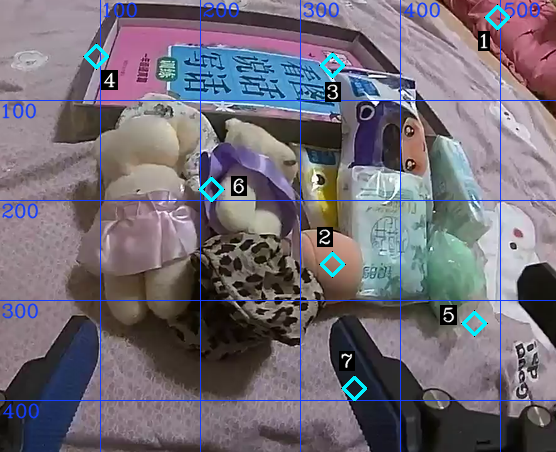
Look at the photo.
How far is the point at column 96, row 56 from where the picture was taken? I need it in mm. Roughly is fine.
about 288 mm
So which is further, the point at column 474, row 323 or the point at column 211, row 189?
the point at column 474, row 323
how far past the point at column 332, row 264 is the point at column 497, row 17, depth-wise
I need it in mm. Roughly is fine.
about 569 mm
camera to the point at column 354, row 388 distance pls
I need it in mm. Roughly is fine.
about 96 mm
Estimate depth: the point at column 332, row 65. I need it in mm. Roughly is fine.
about 423 mm
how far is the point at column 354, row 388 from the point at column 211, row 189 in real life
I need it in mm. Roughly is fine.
about 113 mm
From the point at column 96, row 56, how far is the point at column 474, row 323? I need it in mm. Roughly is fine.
about 369 mm
